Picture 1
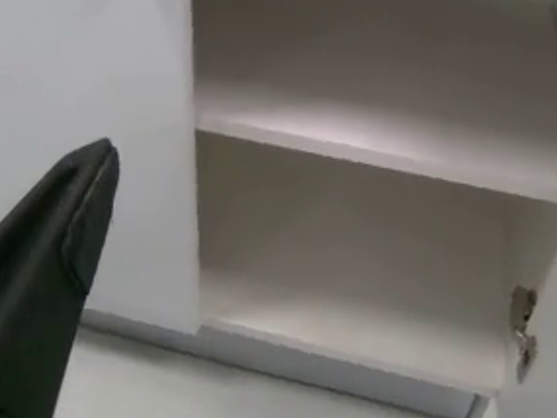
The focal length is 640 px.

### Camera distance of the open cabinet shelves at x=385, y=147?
approx. 58.2 centimeters

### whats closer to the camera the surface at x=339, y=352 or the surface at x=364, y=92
the surface at x=364, y=92

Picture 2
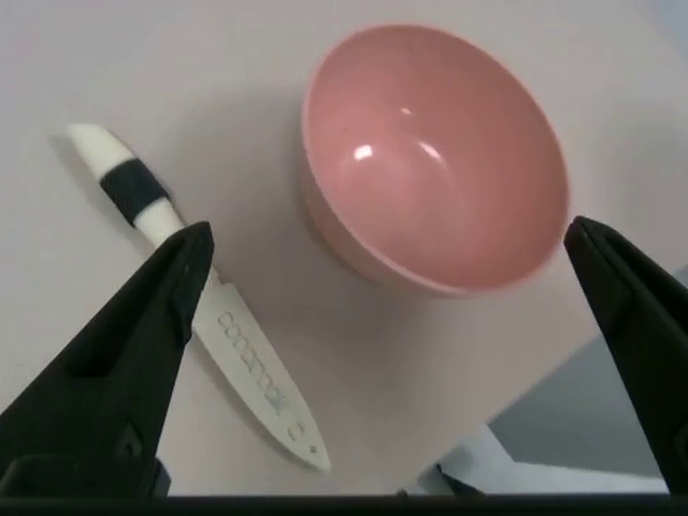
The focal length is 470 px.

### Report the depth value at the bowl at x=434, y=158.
approx. 29.3 centimeters

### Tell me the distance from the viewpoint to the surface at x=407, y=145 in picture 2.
approx. 29.3 centimeters

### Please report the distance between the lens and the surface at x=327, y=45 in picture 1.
approx. 72.2 centimeters

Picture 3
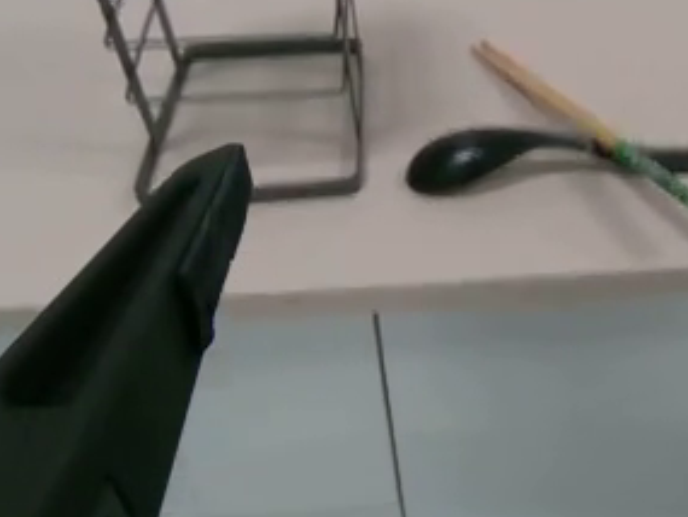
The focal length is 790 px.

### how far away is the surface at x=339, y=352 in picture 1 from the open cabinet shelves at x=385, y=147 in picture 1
approx. 28.7 centimeters

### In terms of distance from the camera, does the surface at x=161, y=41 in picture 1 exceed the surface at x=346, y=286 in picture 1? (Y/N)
N

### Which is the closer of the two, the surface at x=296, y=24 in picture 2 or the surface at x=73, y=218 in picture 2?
the surface at x=73, y=218 in picture 2

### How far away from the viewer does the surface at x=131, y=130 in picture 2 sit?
approx. 25.8 centimeters

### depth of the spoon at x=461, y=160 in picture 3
approx. 39.8 centimeters

